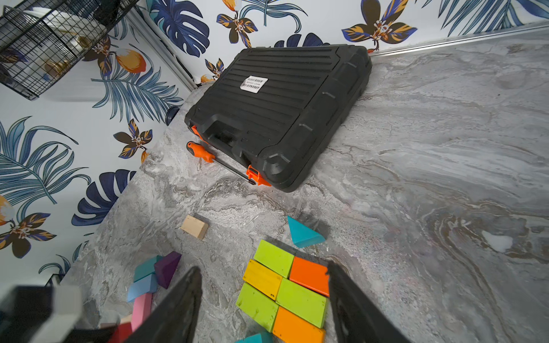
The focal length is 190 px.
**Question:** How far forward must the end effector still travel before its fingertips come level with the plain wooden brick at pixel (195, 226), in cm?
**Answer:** 22.8 cm

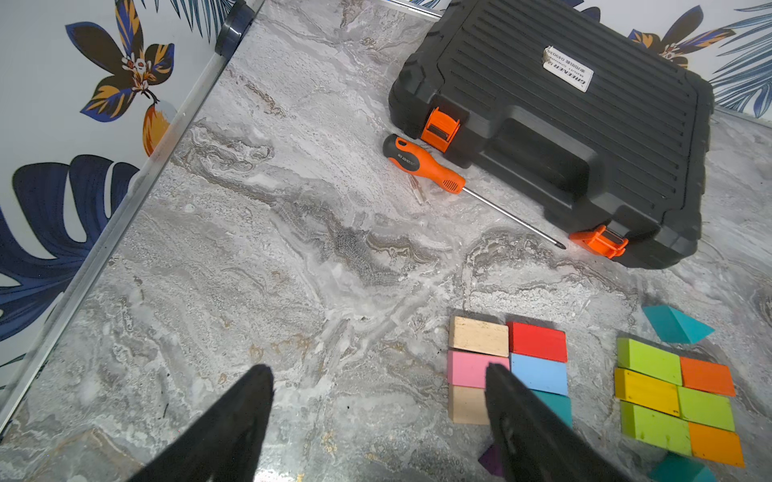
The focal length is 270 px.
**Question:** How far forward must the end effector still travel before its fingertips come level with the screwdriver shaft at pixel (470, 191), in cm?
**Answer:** 25.8 cm

